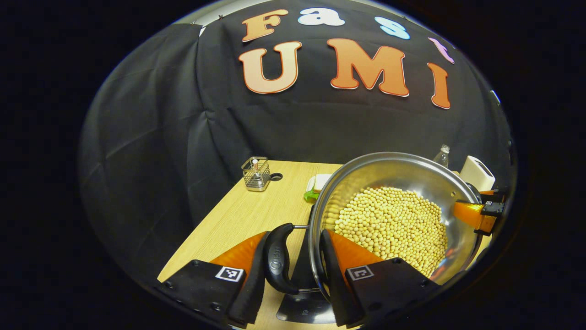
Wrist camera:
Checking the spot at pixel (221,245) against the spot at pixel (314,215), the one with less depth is the spot at pixel (314,215).
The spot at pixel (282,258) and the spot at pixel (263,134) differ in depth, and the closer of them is the spot at pixel (282,258).
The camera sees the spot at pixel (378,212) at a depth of 17.0 cm.
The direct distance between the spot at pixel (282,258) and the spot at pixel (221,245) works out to 32.5 cm.
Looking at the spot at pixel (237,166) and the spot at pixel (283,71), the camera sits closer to the spot at pixel (283,71).
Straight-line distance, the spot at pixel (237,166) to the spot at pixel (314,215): 83.2 cm.
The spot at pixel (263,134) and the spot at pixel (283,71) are 37.6 cm apart.
